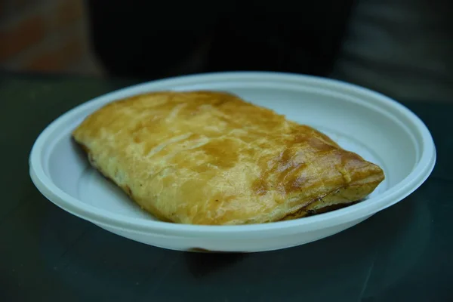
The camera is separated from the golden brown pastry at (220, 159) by 37.3 cm.
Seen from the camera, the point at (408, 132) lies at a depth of 41.2 cm.
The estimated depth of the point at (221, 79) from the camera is 49.4 cm.
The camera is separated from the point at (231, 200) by 34.7 cm.
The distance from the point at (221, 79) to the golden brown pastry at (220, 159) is 13.1 cm.
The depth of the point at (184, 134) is 39.8 cm.
